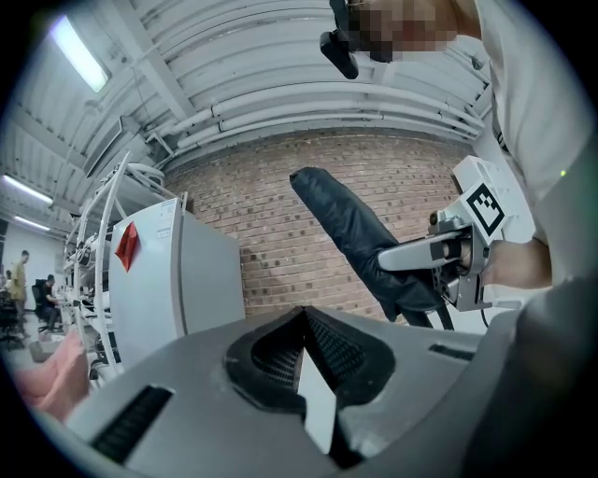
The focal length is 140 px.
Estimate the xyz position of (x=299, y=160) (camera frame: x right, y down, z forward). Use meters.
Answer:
(0.001, -0.648, 1.093)

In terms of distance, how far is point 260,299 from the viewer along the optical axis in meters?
0.870

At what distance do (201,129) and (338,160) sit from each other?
1.368 metres

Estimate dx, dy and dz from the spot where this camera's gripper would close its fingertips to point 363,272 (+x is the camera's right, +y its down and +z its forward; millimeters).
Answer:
(74, -8, 57)

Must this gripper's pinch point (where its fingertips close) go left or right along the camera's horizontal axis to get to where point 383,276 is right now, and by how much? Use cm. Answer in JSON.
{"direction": "right", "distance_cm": 9.1}

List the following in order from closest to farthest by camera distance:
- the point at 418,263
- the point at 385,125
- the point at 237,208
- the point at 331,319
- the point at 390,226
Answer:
the point at 331,319, the point at 418,263, the point at 390,226, the point at 237,208, the point at 385,125

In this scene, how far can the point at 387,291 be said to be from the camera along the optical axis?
144 millimetres

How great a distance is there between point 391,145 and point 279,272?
155.4 centimetres

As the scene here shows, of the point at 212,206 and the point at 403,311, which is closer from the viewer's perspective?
the point at 403,311

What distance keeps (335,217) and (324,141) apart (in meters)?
1.288

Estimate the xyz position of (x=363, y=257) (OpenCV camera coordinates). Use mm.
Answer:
(79, 25, 165)

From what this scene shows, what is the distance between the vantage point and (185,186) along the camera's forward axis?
113.8cm

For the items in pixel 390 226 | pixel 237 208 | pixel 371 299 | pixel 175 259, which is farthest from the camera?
pixel 237 208

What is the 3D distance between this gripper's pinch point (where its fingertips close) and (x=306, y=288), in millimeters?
809

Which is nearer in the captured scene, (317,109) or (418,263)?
(418,263)

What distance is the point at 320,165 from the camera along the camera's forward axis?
1.067 metres

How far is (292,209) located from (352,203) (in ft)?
2.729

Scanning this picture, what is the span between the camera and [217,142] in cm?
123.1

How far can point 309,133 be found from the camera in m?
1.176

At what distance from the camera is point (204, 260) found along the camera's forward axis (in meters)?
0.514

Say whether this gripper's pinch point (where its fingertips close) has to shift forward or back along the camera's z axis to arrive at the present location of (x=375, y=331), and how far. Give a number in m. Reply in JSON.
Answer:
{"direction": "back", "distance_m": 0.048}

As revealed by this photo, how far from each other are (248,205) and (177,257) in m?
0.719

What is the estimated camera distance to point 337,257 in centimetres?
89.9

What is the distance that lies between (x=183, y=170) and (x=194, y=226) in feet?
4.310

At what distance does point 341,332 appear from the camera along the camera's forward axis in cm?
6.7

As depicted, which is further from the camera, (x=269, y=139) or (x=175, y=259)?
(x=269, y=139)

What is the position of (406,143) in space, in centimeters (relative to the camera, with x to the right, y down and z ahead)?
(113.5, -99.2, 110.2)
